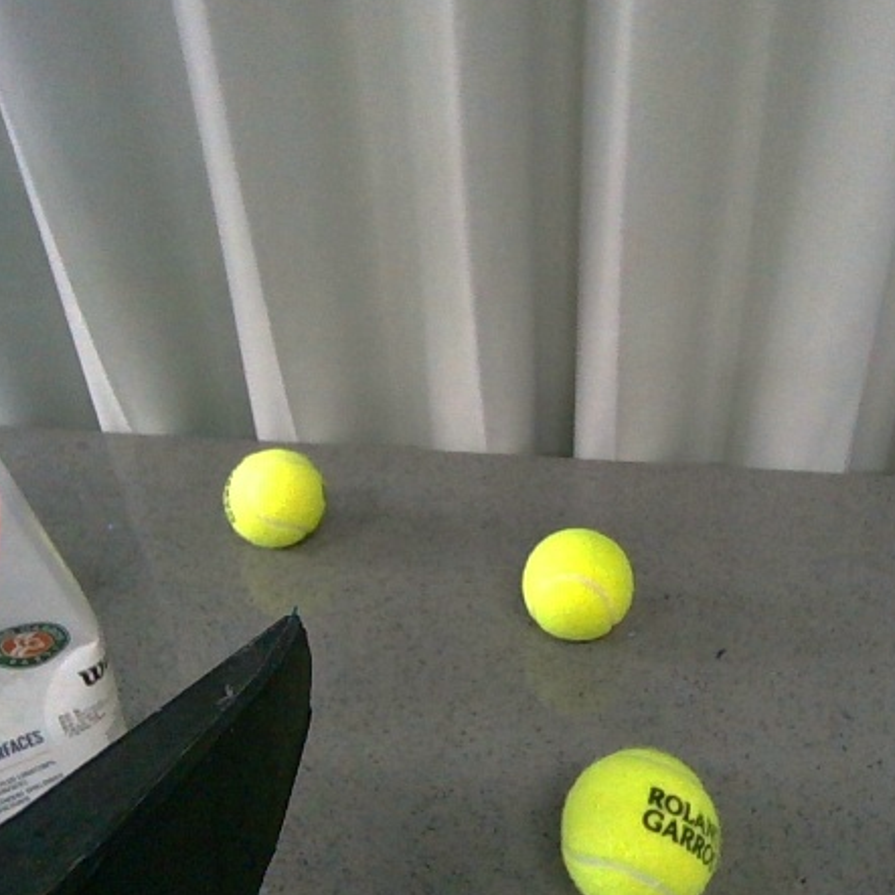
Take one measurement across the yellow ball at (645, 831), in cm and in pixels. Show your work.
Actual size ~ 6.5 cm
Edge pixels: (570, 869), (709, 800)
Apparent size = sqrt((709 - 570)**2 + (869 - 800)**2) = 155 px
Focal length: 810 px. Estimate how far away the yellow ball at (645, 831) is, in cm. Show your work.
Distance = focal length * actual size / apparent size = 810 * 6.5 / 155 = 34.0 cm
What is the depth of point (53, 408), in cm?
73.8
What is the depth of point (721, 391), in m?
0.687
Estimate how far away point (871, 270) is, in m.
0.586
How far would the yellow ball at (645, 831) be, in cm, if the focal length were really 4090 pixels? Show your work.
Distance = focal length * actual size / apparent size = 4090 * 6.5 / 155 = 171.5 cm
